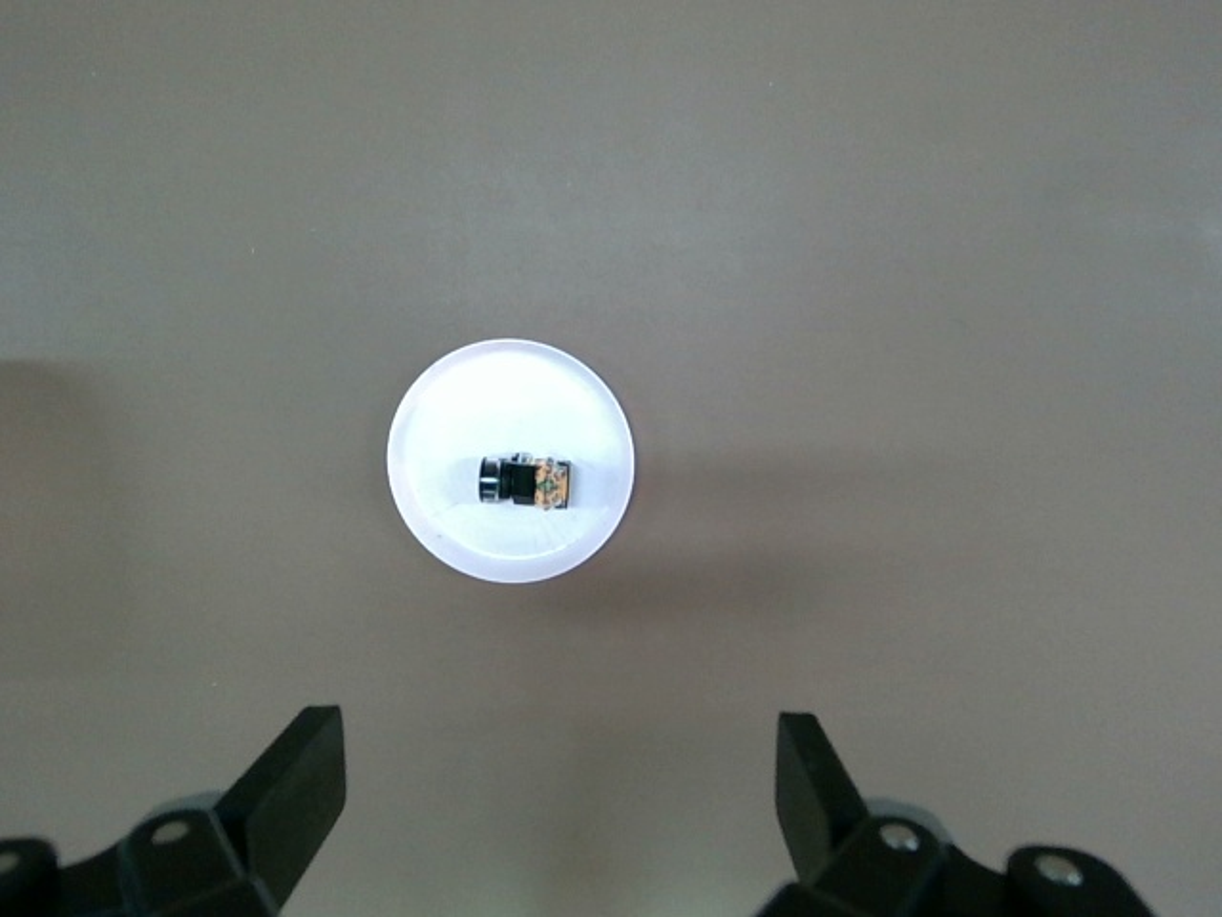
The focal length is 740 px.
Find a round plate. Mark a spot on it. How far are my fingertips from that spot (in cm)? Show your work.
Where the fingertips would meet: pixel (567, 730), depth ≈ 16.4 cm
Round plate: pixel (499, 400), depth ≈ 56.1 cm
Forward = object depth - fingertip depth = 56.1 - 16.4 = 39.7 cm
Right of the fingertips ≈ -7.7 cm
Down from the fingertips ≈ -10.6 cm
Total distance = √(forward² + right² + down²) = √(39.7² + (-7.7)² + (-10.6)²) = 41.8 cm
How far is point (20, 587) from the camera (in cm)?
58.9
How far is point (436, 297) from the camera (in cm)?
55.1
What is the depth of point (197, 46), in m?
0.525
